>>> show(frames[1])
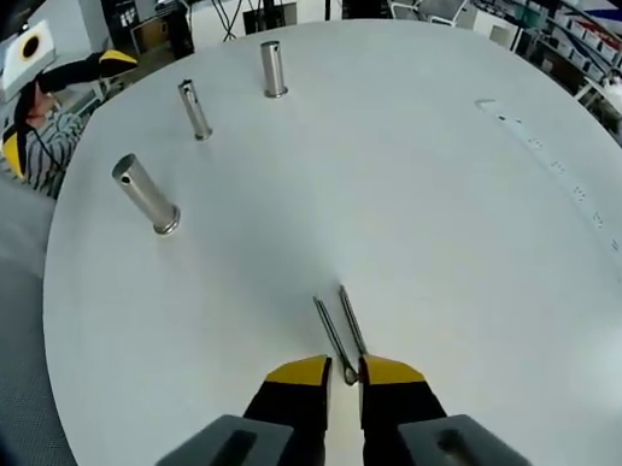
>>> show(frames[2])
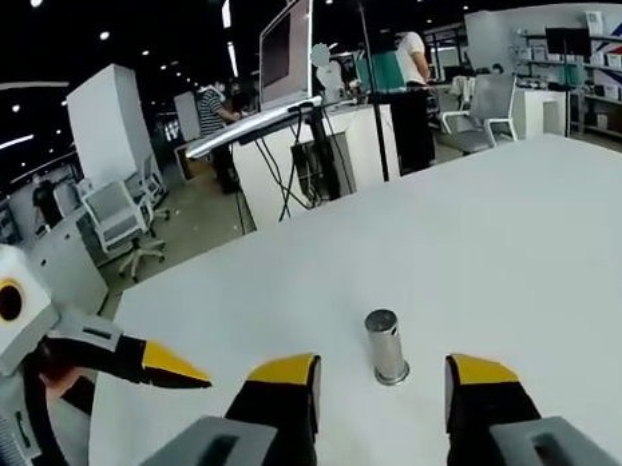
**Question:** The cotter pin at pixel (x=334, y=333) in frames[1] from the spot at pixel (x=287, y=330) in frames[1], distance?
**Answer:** Around 26 mm.

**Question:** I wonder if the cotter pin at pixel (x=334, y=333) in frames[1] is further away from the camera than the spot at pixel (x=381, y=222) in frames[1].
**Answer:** No.

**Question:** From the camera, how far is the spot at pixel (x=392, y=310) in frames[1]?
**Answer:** Around 137 mm.

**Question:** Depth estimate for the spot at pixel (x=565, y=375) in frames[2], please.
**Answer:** Around 122 mm.

